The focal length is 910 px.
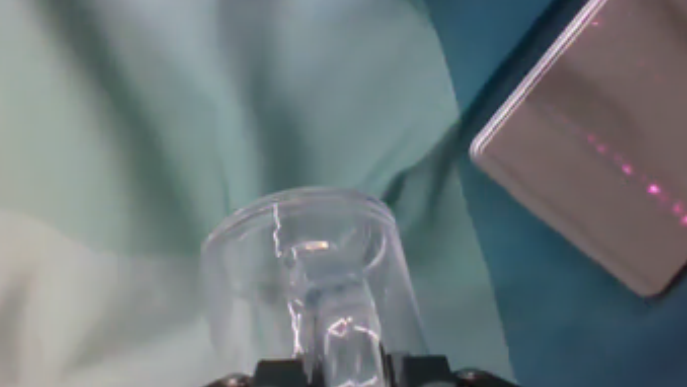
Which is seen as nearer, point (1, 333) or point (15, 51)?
point (15, 51)

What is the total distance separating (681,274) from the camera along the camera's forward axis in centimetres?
40.2

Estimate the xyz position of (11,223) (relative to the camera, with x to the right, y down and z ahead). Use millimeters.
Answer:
(-135, 12, 380)

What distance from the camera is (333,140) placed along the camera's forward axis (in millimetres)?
376

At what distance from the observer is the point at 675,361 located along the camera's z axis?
16.23 inches

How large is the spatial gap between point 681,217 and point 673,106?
48 mm

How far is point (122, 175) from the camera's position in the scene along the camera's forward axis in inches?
14.79

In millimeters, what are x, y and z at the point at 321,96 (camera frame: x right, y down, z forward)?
(-9, -40, 373)

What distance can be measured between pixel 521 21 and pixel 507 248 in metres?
0.098

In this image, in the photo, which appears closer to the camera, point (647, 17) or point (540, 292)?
point (647, 17)

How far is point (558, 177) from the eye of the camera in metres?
0.379

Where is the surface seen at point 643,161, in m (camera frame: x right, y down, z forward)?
(0.125, -0.014, 0.380)

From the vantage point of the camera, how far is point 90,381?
394mm

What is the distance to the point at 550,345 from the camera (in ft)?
1.333

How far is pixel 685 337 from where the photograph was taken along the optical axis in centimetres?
41.0

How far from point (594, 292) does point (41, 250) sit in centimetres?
23.5

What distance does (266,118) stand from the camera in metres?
0.373

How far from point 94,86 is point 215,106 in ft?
0.159

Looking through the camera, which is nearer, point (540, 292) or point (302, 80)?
point (302, 80)

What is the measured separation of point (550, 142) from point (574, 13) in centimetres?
5.4

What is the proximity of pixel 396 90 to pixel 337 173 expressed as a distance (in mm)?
42
